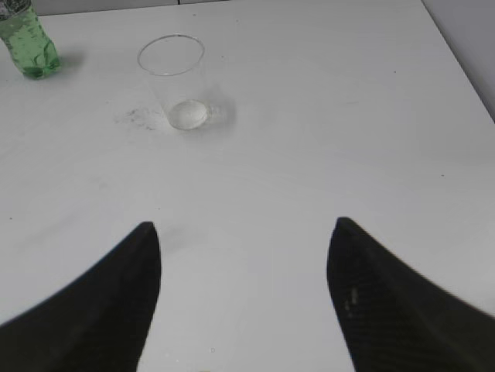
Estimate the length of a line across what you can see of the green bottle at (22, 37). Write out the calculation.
Actual span ~ 5.0 cm
Endpoints: (7, 46), (41, 28)
Span in pixels = sqrt((41 - 7)**2 + (46 - 28)**2) = 38 px
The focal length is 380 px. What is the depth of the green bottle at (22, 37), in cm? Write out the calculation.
Depth = focal length * actual span / span in pixels = 380 * 5.0 / 38 = 50.0 cm
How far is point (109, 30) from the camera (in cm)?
61.7
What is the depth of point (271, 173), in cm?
41.8
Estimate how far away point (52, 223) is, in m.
0.394
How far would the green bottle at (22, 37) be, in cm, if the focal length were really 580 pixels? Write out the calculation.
Depth = focal length * actual span / span in pixels = 580 * 5.0 / 38 = 76.3 cm
